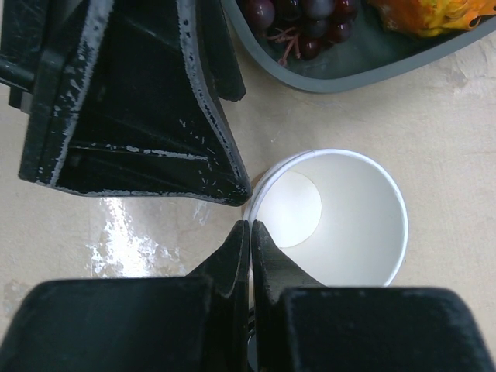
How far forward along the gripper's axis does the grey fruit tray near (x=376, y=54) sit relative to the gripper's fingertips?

Approximately 17 cm.

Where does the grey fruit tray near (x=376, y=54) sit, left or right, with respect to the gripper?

Right.

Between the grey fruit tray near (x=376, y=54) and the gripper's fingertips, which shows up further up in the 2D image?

The grey fruit tray near (x=376, y=54).

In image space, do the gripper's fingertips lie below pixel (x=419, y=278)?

No.

